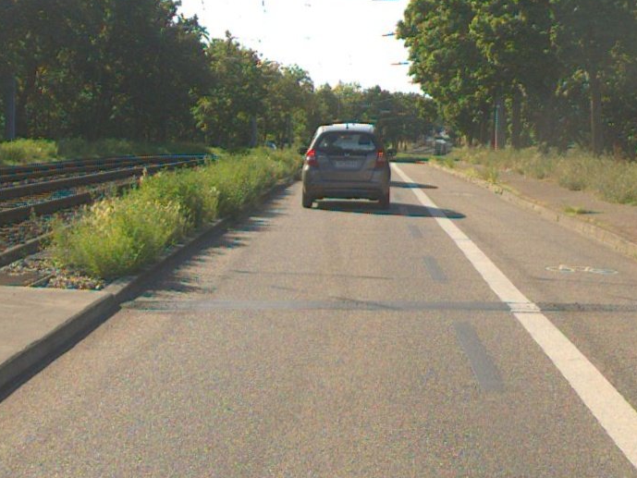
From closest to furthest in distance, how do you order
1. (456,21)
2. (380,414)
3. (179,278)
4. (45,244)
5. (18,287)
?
(380,414) → (18,287) → (179,278) → (45,244) → (456,21)

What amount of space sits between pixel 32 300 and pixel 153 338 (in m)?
1.42

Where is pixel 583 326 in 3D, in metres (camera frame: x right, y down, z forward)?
(2.04, 0.64, 11.45)

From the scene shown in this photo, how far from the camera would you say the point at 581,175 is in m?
37.1

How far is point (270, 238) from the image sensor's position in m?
20.0

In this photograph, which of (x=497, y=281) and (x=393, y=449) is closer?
(x=393, y=449)

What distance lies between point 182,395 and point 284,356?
1482 mm

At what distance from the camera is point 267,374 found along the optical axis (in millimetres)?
9109

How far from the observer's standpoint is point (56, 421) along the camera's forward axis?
770 centimetres

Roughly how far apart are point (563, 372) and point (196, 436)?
295 centimetres

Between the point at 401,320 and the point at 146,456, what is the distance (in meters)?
4.97

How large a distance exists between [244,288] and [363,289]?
110 cm

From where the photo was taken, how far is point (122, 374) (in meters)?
9.08

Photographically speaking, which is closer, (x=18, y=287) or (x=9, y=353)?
(x=9, y=353)

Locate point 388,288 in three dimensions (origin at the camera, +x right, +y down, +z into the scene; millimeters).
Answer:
(662, 433, 14110)

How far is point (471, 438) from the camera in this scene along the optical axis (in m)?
7.24

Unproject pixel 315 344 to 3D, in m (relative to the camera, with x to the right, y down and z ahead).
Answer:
(-0.02, 0.69, 10.43)

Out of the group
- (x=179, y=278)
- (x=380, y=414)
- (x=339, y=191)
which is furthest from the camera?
(x=339, y=191)

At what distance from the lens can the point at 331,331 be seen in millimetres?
10977

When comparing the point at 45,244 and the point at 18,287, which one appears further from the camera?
the point at 45,244

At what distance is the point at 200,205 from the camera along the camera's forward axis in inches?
774

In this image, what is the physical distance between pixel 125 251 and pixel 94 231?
329 mm

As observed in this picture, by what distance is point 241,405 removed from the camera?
26.7ft
